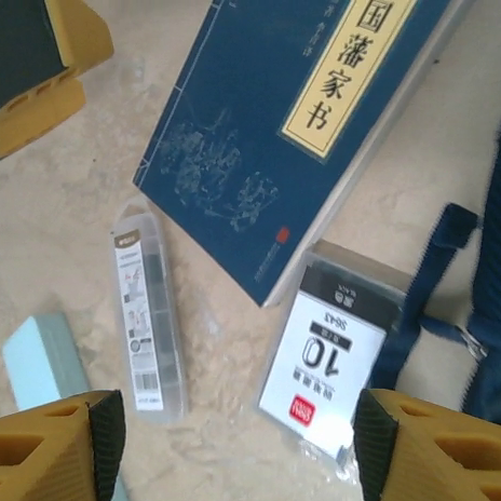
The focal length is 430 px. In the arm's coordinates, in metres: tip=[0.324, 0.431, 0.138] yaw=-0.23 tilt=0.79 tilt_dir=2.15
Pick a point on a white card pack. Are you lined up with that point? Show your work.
White card pack: pixel (330, 362)
Going straight down, the gripper lands at: (388, 347)
Error right in the image ≈ -0.028 m
Error up in the image ≈ -0.010 m
Image right, in the arm's axes = (cos(yaw), sin(yaw)) = (cos(-0.23), sin(-0.23)) = (0.974, -0.228)
Image up, in the arm's axes = (-sin(yaw), cos(yaw)) = (0.228, 0.974)
Move = error right * image right + error up * image up = -0.028 * (0.974, -0.228) + (-0.010) * (0.228, 0.974) = (-0.030, -0.003) m
Goal = tip + move = (0.324, 0.431) + (-0.030, -0.003) = (0.294, 0.428) m
Length of the move = sqrt((-0.030)^2 + (-0.003)^2) = 0.030 m
Lined up (within 0.02 m)? 0.030 >= 0.02, so no
